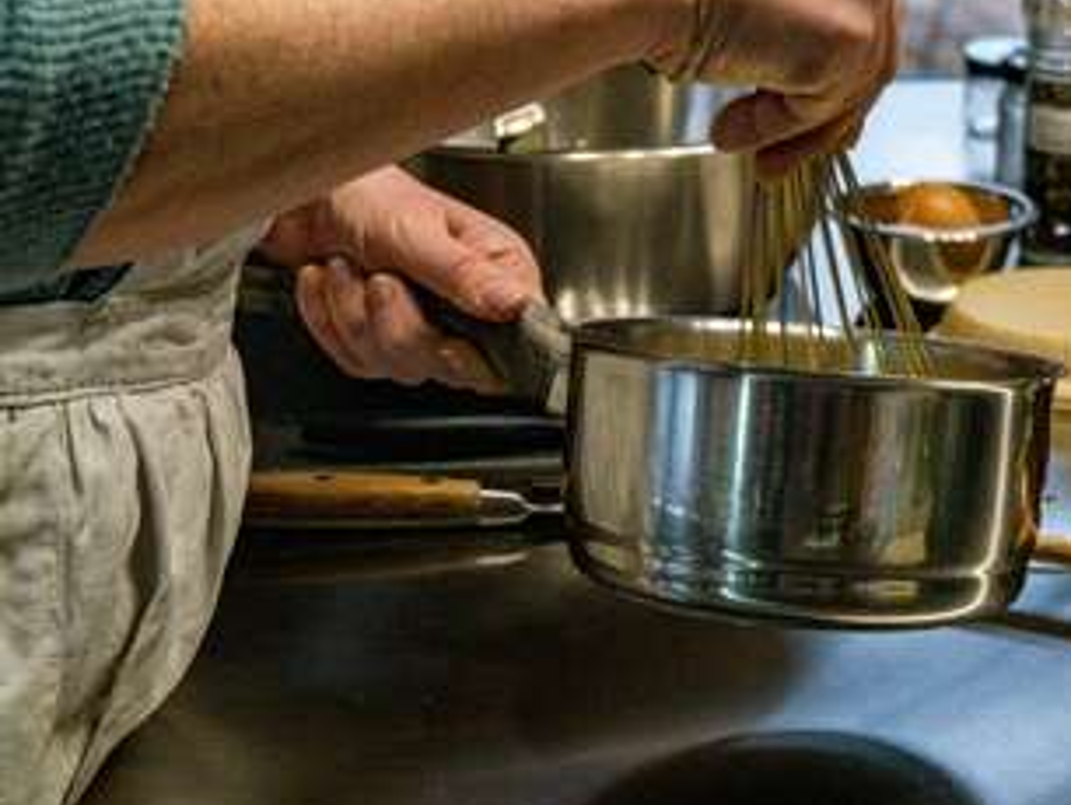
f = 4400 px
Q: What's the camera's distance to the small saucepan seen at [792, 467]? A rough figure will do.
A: 1.6 meters.
